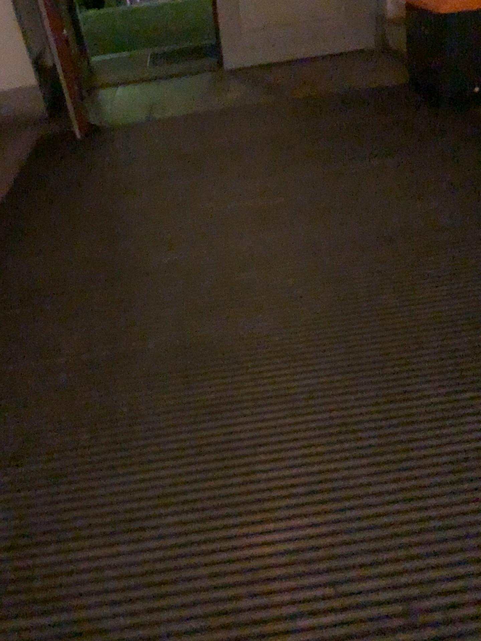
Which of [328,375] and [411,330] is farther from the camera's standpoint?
[411,330]

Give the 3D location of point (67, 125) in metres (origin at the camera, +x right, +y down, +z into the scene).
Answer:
(-1.51, -1.65, 4.72)

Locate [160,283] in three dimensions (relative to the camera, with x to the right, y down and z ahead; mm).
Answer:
(-365, -142, 2482)

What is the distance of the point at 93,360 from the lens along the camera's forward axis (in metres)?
2.10

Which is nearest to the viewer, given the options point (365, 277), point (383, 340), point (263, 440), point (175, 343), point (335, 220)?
point (263, 440)

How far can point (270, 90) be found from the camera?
15.7 ft

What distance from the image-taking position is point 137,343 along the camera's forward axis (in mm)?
2152

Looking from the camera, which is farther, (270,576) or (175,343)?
(175,343)

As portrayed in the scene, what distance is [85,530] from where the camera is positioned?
1512 mm

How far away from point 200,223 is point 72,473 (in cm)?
162

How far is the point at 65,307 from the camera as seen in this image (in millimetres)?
2410

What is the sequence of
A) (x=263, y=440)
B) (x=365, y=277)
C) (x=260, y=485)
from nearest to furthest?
(x=260, y=485) < (x=263, y=440) < (x=365, y=277)

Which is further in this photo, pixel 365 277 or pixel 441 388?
pixel 365 277

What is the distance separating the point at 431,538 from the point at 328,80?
4342mm

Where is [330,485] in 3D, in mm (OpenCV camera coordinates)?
(261, 492, 1534)

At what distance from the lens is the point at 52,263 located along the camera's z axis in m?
2.76

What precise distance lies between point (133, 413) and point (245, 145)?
2508 mm

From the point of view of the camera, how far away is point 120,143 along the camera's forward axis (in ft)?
13.8

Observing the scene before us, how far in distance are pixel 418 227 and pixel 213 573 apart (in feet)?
6.24

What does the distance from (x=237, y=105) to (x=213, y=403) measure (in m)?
3.42

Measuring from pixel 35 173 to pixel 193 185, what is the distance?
4.34 ft

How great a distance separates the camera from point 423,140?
3.49 metres

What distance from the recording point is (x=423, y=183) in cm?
299
